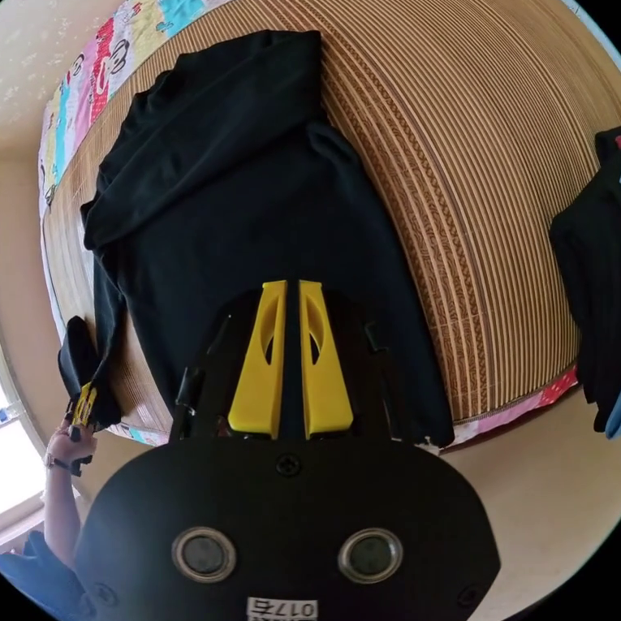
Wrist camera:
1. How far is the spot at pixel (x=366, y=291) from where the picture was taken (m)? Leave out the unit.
0.293
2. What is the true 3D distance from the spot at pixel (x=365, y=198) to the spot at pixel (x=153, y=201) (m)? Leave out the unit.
0.360
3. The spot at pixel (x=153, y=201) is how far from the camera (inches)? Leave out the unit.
12.2
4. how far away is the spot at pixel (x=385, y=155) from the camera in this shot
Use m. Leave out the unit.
0.252
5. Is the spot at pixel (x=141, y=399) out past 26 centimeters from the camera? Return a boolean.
True
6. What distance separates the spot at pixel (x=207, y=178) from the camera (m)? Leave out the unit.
0.289
